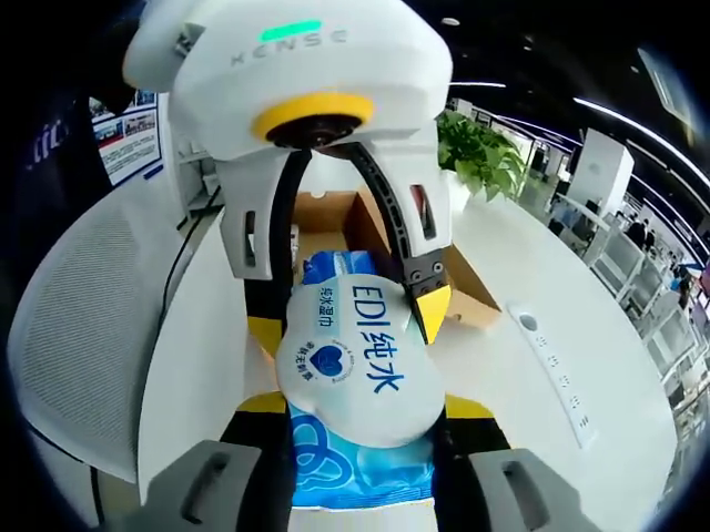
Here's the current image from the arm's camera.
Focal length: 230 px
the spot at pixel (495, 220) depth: 677 mm
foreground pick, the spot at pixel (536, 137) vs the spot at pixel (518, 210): the spot at pixel (518, 210)
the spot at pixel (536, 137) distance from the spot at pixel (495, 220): 6206 mm
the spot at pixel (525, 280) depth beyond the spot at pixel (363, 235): 57 mm
